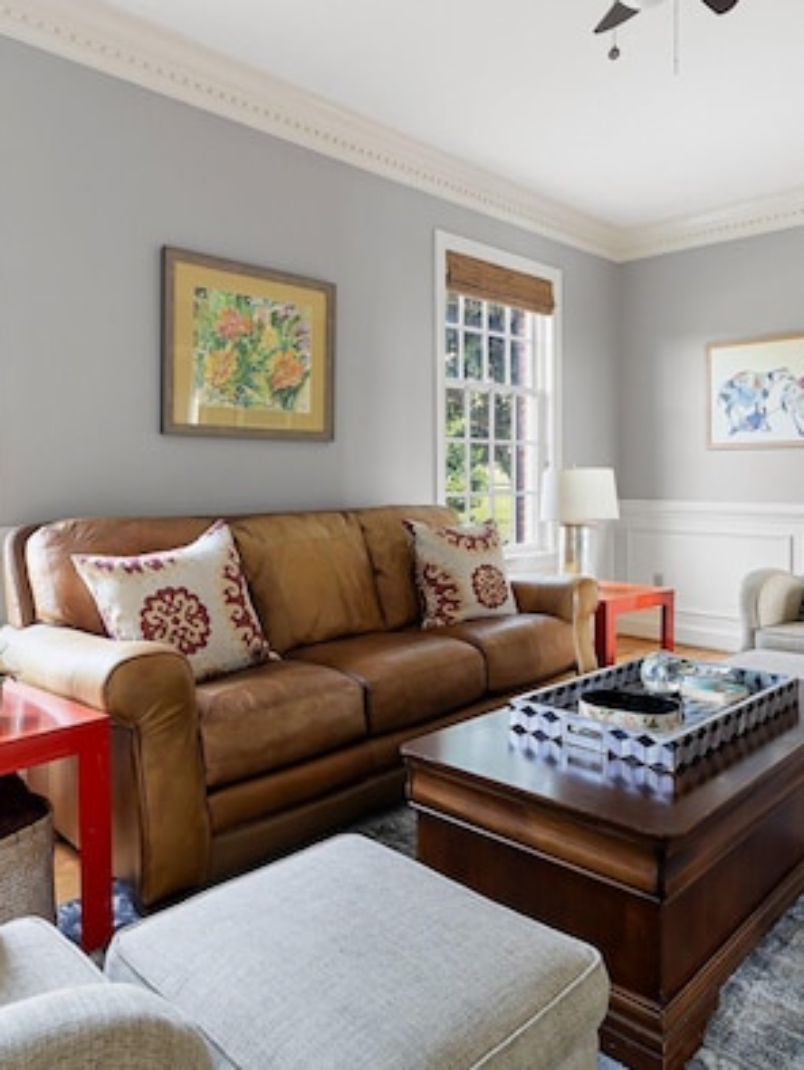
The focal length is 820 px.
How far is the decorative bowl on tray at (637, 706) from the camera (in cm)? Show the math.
Edges: (579, 703), (682, 713)
Real size ≈ 24.2 cm
Size in pixels = √((682 − 579)² + (713 − 703)²) = 103 px
Depth = focal length × real size / size in pixels = 820 × 24.2 / 103 = 192.7 cm
